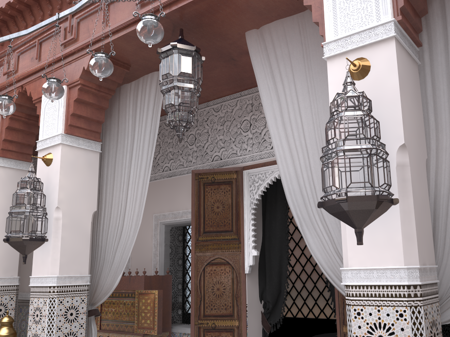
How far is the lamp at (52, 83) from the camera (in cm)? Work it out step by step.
Opposite edges: (58, 13), (61, 98)
True size ~ 33.0 cm
Size in the image = sqrt((61 - 58)**2 + (98 - 13)**2) = 85 px
Focal length ~ 450 px
Depth = focal length * true size / size in the image = 450 * 33.0 / 85 = 174.7 cm
